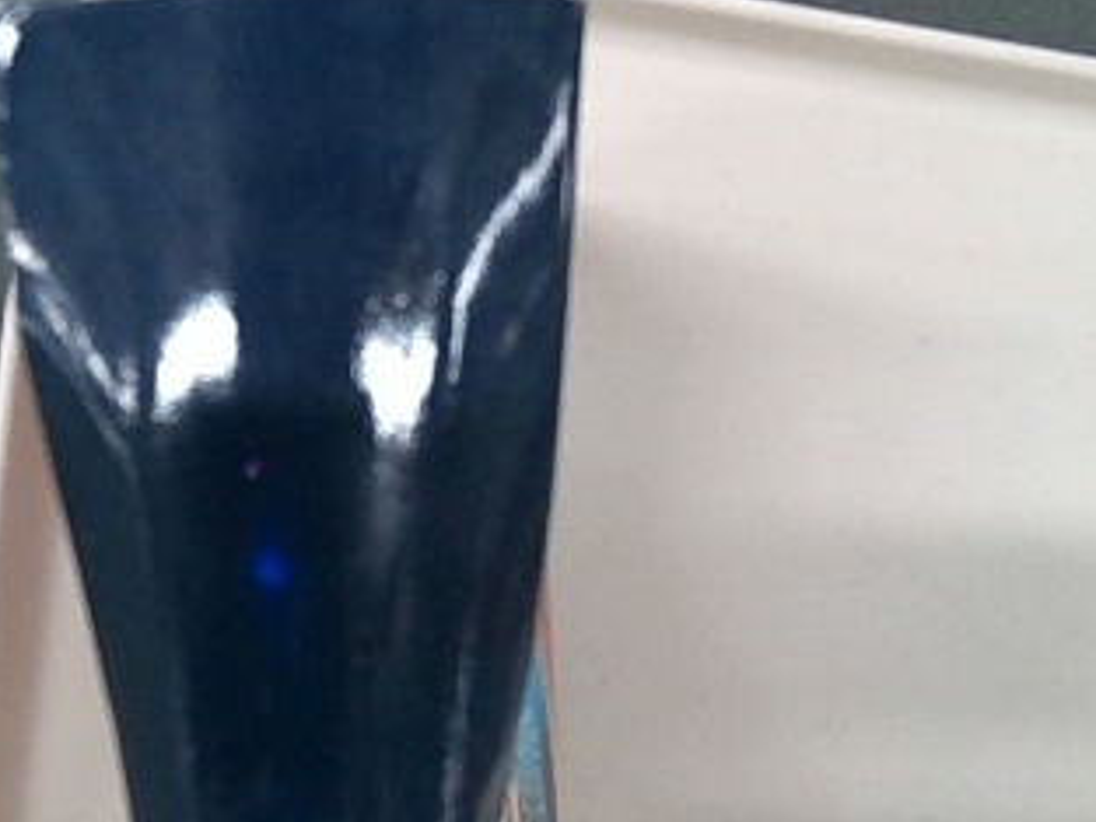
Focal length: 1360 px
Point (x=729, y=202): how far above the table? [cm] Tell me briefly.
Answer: Its height is 0.0 centimeters.
